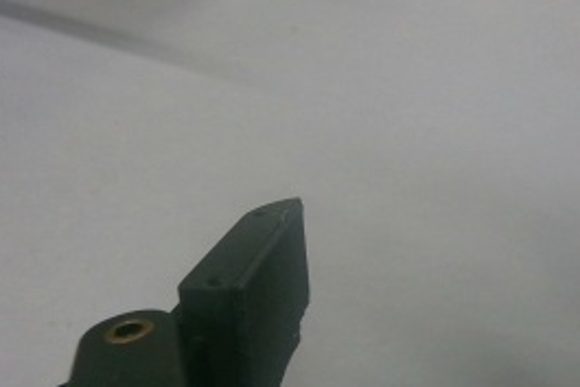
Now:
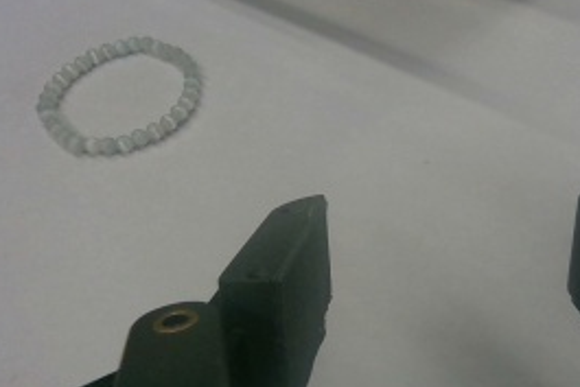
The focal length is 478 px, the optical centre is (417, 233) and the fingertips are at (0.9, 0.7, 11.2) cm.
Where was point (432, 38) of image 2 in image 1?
[137, 12]
